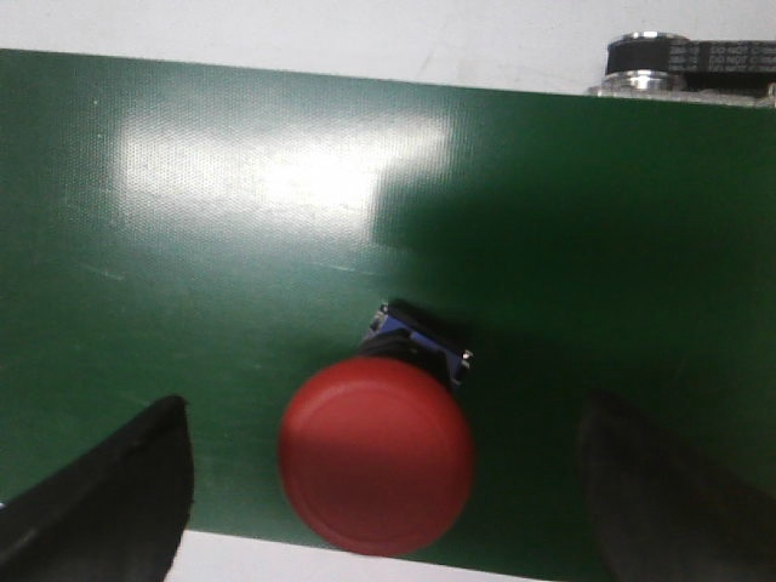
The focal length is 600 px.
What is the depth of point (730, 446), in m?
0.180
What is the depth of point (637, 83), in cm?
20.2
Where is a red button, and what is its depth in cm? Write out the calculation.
Location: (376, 451)
Edge pixels: (279, 451), (474, 460)
Size in pixels = sqrt((474 - 279)^2 + (460 - 451)^2) = 195 px
True size: about 3.7 cm
Depth = focal length * true size / size in pixels = 600 * 3.7 / 195 = 11.4 cm
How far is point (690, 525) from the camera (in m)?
0.080
